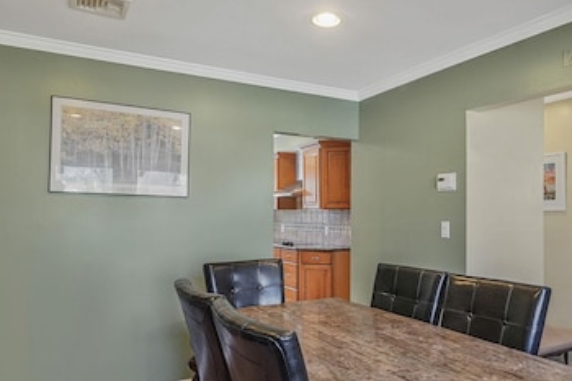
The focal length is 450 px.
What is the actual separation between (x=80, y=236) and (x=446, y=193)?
247 centimetres

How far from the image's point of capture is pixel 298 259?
5041 mm

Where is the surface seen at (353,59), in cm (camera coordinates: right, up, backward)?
(49, 90, -317)

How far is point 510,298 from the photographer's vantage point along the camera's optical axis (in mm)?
1863

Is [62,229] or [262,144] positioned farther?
[262,144]

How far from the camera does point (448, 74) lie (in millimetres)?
3073

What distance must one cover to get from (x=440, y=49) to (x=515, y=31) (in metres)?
0.49

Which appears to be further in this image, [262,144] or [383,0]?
[262,144]

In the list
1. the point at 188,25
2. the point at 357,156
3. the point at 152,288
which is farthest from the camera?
the point at 357,156

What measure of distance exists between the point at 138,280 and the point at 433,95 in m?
2.45

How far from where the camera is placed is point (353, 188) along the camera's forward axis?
163 inches

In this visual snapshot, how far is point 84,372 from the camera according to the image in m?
3.03

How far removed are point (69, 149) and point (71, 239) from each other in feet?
1.88

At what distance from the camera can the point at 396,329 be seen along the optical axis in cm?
199

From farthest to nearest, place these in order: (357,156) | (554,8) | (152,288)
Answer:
1. (357,156)
2. (152,288)
3. (554,8)

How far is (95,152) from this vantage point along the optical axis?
312 centimetres

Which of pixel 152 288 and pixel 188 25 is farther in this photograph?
pixel 152 288

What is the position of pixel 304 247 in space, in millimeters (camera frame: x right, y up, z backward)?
(238, -658, -5114)

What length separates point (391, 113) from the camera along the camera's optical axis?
3.64 metres

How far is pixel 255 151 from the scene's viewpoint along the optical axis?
3.61m

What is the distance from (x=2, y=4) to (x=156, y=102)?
1.01 meters

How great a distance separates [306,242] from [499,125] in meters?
3.46

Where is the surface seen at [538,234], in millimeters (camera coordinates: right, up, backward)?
(1763, -309, -2965)
